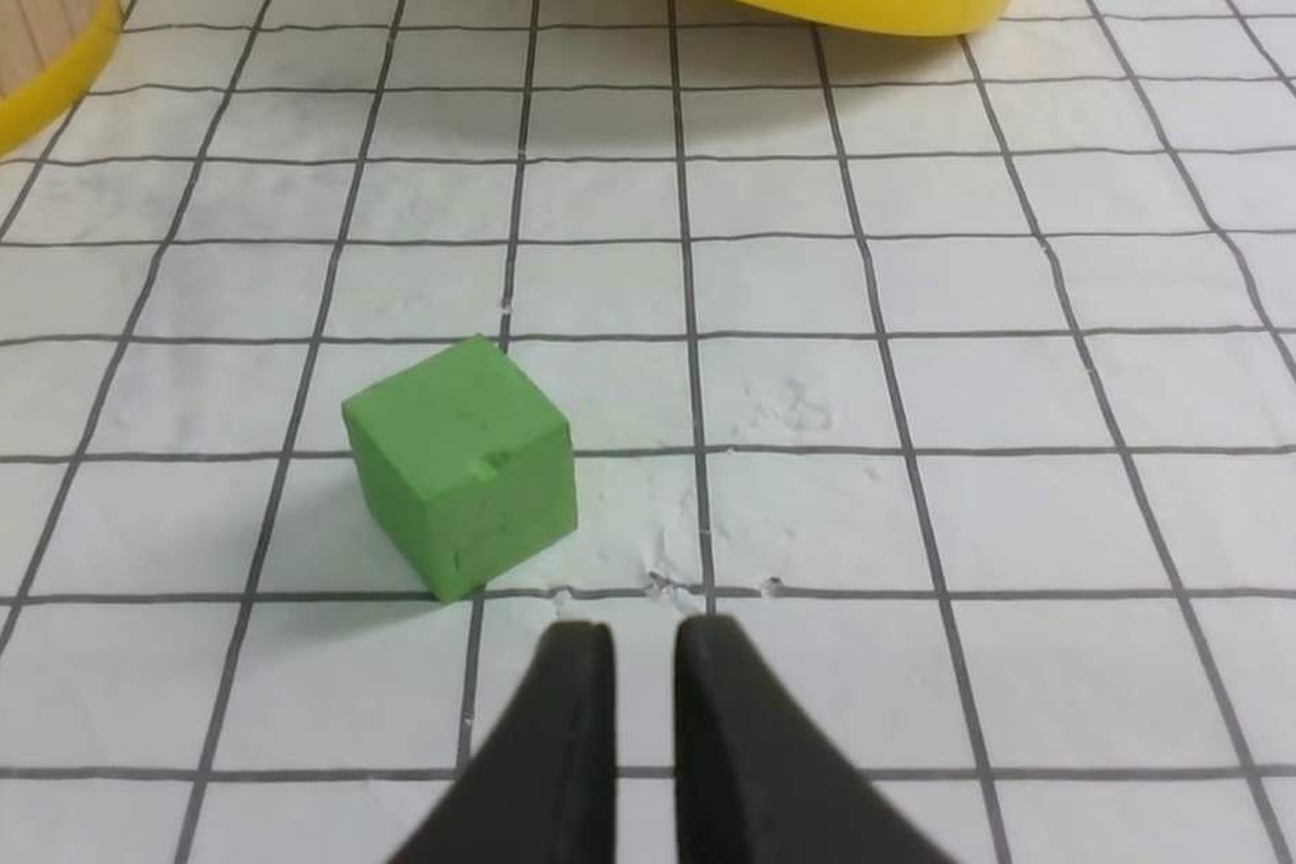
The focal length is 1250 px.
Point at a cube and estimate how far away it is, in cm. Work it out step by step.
Pixel: (460, 443)
Opposite edges: (409, 367), (524, 560)
Size in the image = sqrt((524 - 409)**2 + (560 - 367)**2) = 225 px
Actual size ~ 4.8 cm
Depth = focal length * actual size / size in the image = 1250 * 4.8 / 225 = 26.7 cm
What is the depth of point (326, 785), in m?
0.234
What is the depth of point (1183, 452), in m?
0.289
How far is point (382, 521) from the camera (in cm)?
27.1
